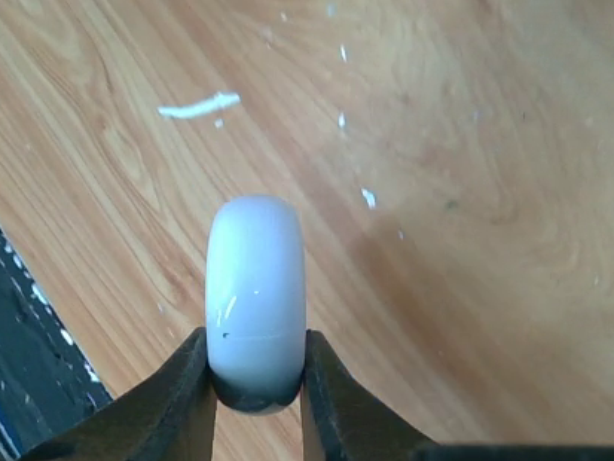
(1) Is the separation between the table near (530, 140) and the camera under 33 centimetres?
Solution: Yes.
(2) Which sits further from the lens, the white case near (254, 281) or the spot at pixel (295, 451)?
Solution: The spot at pixel (295, 451).
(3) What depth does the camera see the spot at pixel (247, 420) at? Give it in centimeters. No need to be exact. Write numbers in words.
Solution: Twenty-one centimetres.
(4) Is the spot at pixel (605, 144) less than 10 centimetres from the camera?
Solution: No.
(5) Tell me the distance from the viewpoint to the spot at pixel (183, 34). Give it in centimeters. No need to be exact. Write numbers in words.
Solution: Twenty-one centimetres.
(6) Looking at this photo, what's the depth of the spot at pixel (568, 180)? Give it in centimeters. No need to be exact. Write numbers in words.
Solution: Sixteen centimetres.
